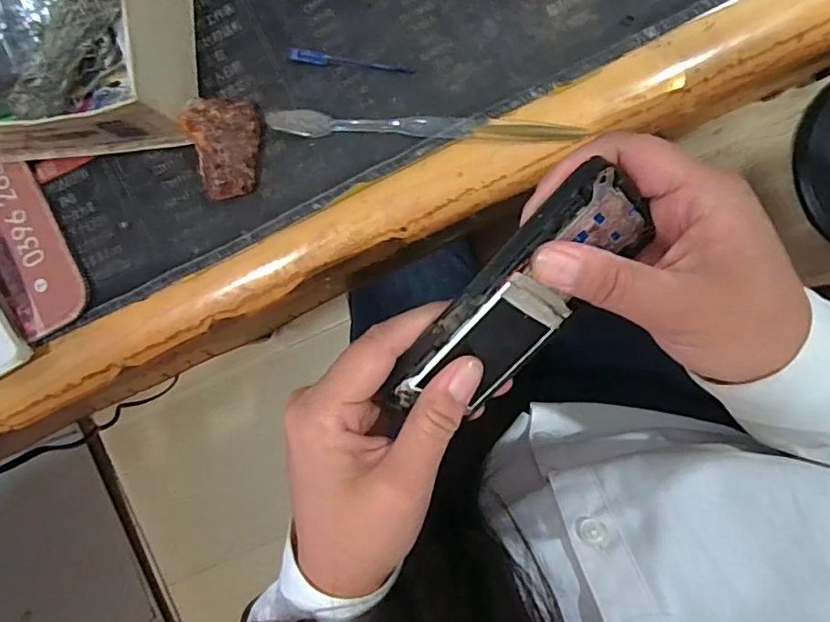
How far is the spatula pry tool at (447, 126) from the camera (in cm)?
29.0
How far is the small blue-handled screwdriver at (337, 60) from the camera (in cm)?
29.1
